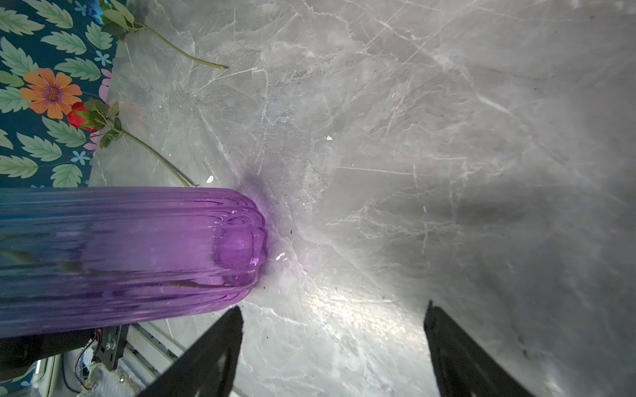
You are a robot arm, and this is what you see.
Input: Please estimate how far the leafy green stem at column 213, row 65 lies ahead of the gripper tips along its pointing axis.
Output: 293 mm
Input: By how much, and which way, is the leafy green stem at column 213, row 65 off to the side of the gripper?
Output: left 166 mm
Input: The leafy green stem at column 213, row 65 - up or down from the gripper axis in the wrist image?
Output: up
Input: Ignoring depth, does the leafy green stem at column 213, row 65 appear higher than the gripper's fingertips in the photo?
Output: yes
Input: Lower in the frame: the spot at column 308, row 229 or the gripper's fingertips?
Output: the gripper's fingertips
